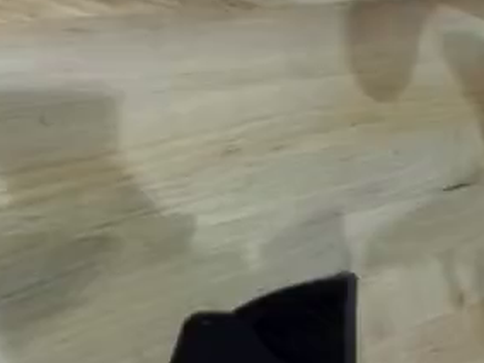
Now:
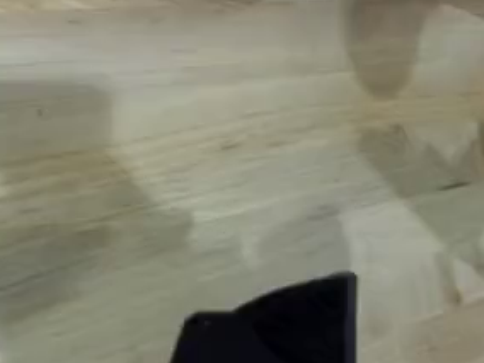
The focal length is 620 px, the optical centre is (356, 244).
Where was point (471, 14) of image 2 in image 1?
[469, 14]
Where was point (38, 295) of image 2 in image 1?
[42, 302]
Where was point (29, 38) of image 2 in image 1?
[31, 46]
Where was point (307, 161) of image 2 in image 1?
[309, 164]
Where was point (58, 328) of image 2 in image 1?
[63, 334]
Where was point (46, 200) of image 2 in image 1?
[50, 207]
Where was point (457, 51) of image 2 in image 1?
[457, 53]
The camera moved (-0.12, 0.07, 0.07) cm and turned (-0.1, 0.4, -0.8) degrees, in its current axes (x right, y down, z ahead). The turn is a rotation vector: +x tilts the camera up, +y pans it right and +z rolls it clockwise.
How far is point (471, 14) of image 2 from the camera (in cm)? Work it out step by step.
Match in image 1: (469, 14)
Lens distortion: small
Corrected for the turn = (469, 14) rotated by (0.1, -0.4, 0.8) degrees = (468, 15)
Shift in x = 468 - 471 = -3 px, too small to triangulate
Depth by eye ≈ 47.2 cm
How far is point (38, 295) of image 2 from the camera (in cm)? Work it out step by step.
Match in image 1: (42, 302)
Lens distortion: small
Corrected for the turn = (42, 302) rotated by (0.1, -0.4, 0.8) degrees = (36, 297)
Shift in x = 36 - 38 = -2 px, too small to triangulate
Depth by eye ≈ 32.4 cm
